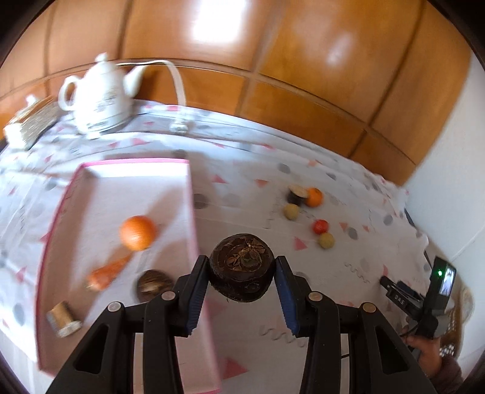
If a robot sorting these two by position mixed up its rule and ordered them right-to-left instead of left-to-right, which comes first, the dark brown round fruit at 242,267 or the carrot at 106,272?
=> the dark brown round fruit
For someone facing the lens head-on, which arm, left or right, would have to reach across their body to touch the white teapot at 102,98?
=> left
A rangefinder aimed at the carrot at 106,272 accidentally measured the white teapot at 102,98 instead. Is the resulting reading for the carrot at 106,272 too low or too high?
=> too high
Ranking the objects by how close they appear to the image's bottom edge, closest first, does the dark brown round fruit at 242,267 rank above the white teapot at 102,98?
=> yes
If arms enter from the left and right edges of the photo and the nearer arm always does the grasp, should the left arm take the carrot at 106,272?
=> yes
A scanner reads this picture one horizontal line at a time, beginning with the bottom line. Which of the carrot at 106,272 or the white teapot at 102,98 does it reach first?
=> the carrot
